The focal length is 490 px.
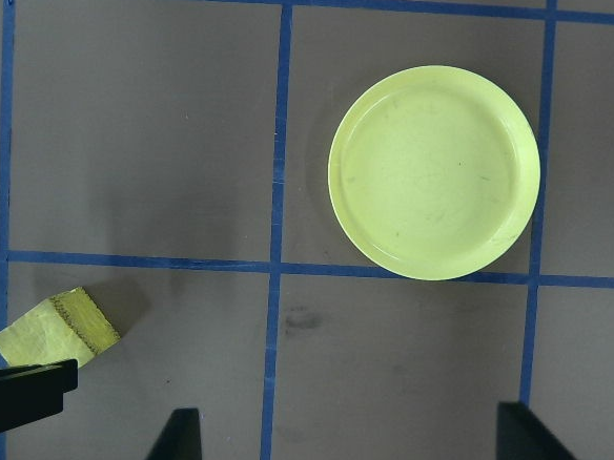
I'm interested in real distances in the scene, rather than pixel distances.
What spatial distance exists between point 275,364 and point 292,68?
26.7cm

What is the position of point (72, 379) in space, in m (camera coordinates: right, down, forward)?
(-0.160, 0.102, 0.330)

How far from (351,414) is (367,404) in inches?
0.67

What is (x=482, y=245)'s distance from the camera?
17.03 inches

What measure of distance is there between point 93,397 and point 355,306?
9.99 inches

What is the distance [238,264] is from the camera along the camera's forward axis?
1.438ft

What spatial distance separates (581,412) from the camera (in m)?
0.452

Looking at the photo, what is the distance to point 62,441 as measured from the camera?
0.445 metres

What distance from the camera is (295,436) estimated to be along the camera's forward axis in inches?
17.64

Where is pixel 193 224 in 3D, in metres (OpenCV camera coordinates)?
(-0.101, -0.005, 0.436)

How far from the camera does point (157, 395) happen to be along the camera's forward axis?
444 millimetres

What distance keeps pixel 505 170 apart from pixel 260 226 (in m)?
0.225

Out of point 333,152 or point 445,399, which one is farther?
point 445,399

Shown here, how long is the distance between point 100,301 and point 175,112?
0.182 meters

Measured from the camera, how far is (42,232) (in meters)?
0.434

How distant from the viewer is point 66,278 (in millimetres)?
436

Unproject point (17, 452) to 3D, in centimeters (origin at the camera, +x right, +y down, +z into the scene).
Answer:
(-26.6, 20.5, 44.5)

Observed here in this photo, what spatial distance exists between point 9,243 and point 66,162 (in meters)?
0.089

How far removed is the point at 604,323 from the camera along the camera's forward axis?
0.447 meters
